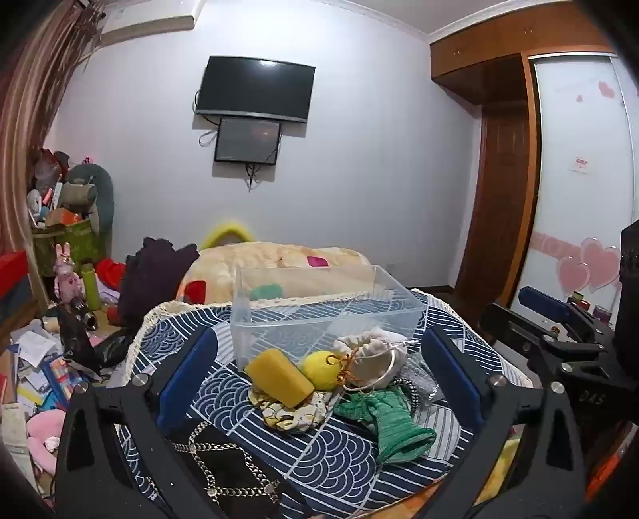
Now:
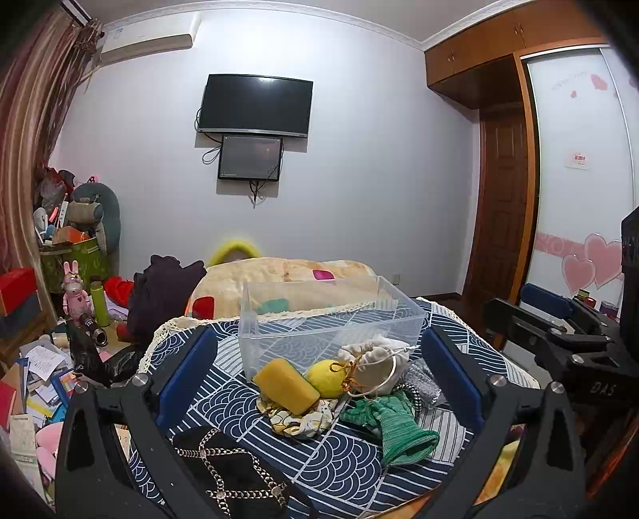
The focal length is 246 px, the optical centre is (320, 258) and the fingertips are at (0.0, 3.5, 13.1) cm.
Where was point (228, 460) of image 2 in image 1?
[220, 455]
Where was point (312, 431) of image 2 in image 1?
[306, 425]
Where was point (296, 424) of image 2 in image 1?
[289, 418]
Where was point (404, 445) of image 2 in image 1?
[400, 443]
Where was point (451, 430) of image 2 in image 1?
[447, 427]
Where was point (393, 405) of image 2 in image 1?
[389, 400]
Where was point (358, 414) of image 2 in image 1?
[353, 409]
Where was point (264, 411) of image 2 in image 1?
[256, 402]
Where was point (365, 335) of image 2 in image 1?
[361, 326]
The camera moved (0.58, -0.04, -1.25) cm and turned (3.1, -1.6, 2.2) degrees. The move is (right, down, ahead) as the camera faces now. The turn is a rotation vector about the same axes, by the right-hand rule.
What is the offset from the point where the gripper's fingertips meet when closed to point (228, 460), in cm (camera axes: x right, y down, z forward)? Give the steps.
Same point in image 1: (220, 455)
Lens distortion: noticeable, but triangulation still works here
With the camera's turn undone = (220, 455) rotated by (-3.1, 1.6, -2.2) degrees = (232, 479)
Disparity in y = 479 - 460 = 19 px
Pixels from centre = 479 - 258 = 221 px
Depth = (focal length * move down - pixels from centre * move ahead) / disparity = (246 * (-0.04) - 221 * (-1.25)) / 19 = (-9.84 - (-276.25)) / 19 = 266.41 / 19 = 14.0 cm
Right of the camera ~ -7.5 cm
Down from the camera ~ 16.5 cm
Offset = (right, down, depth) - fingertips = (-7.5, 16.5, 14.0) - (0.0, 3.5, 13.1) = (-7.5, 13.0, 0.9) cm
Is that point where the fingertips would close? no
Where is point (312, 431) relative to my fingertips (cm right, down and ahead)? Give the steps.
Same point in image 1: (306, 425)
Lens distortion: too large to triangulate
Estimated depth ~ 20.1 cm
Right of the camera ~ -0.7 cm
Down from the camera ~ 17.2 cm
Offset = (right, down, depth) - fingertips = (-0.7, 17.2, 20.1) - (0.0, 3.5, 13.1) = (-0.7, 13.7, 7.0) cm
Is that point where the fingertips would close? no
